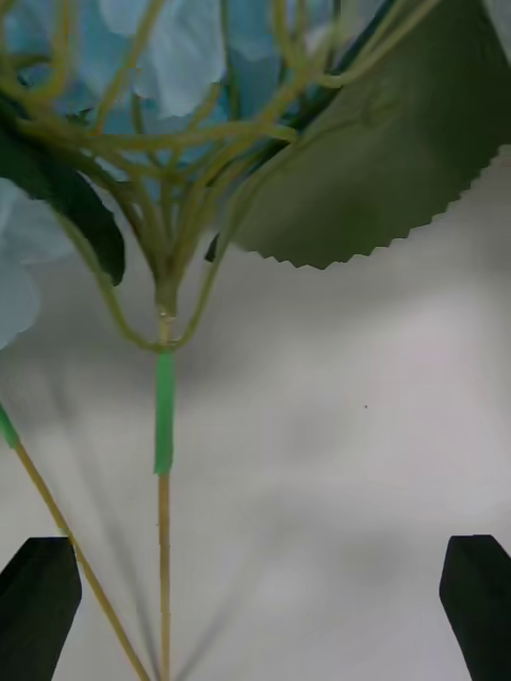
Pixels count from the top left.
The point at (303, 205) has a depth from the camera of 5.2 inches.
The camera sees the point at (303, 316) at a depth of 5.4 inches.
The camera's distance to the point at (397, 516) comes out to 5.6 inches.
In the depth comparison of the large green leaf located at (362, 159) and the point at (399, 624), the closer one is the large green leaf located at (362, 159).
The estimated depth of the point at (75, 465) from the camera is 6.6 inches.
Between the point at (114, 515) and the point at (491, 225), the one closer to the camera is the point at (491, 225).
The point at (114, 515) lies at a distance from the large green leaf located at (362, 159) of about 6.3 inches.
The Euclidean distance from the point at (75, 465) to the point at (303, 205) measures 5.2 inches.
